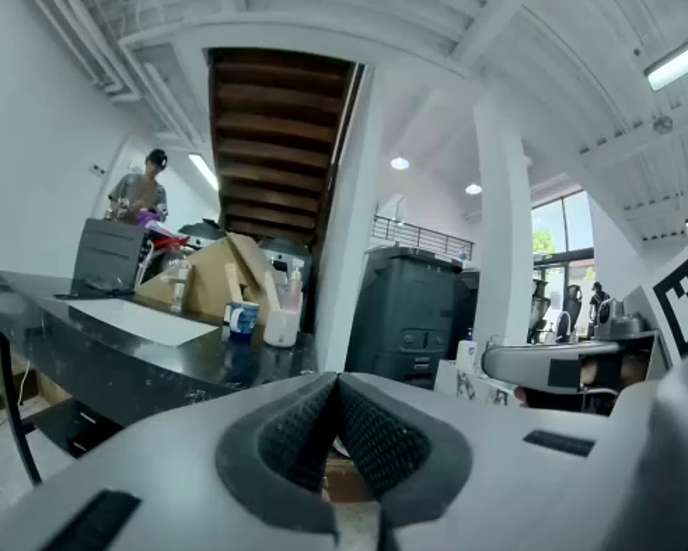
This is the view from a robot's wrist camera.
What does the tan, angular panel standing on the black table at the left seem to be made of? Cardboard
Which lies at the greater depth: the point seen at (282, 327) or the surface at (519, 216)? the surface at (519, 216)
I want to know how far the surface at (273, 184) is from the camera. 2.24 m
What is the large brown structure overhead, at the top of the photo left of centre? It is the underside of a staircase.
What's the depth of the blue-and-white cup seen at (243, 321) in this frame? 0.51 m
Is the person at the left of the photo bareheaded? No, they're wearing a dark cap.
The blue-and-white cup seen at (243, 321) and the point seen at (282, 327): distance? 0.11 m
